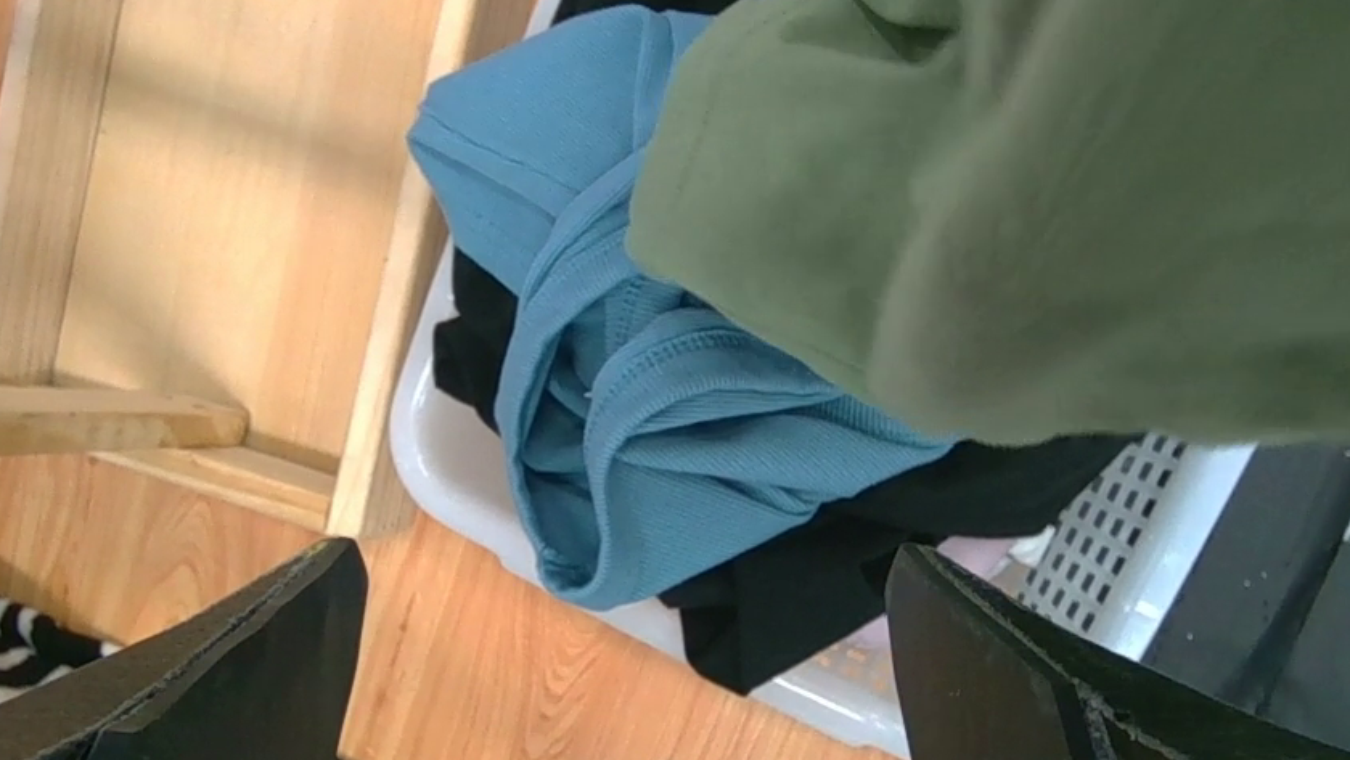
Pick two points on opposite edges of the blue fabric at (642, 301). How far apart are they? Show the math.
Physical size ≈ 17.5 cm
Endpoints: (517, 45), (760, 542)
Size in the image = √((760 − 517)² + (542 − 45)²) = 553 px
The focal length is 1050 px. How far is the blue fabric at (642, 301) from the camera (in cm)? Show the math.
Distance = focal length × physical size / size in the image = 1050 × 17.5 / 553 = 33.2 cm
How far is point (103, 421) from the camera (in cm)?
43.6
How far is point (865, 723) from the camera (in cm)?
34.2
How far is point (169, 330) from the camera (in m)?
0.532
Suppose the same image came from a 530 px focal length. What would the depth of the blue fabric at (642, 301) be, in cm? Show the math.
Distance = focal length × physical size / size in the image = 530 × 17.5 / 553 = 16.8 cm
